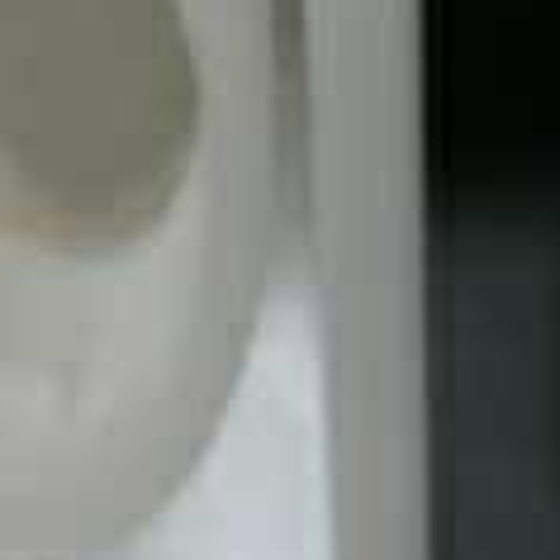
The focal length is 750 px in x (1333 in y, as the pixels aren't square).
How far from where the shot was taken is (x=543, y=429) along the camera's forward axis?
88mm

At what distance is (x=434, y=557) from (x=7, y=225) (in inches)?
2.14

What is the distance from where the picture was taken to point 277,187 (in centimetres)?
7.9

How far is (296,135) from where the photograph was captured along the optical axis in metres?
0.078

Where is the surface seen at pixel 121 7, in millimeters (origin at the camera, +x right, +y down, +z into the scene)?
(-16, -15, 74)

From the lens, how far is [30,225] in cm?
7.9

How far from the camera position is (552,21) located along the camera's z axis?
0.075 m

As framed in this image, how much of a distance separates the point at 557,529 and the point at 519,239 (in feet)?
0.076

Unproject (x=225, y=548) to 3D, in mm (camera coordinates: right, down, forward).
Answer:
(-6, 18, 89)

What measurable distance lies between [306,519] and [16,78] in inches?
1.65

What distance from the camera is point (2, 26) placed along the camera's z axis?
0.074 metres

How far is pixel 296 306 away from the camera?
0.269 feet

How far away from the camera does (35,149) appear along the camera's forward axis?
3.07 inches

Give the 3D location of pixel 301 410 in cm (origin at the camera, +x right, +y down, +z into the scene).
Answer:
(0.2, 0.8, 8.5)

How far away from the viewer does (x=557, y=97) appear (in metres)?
0.078
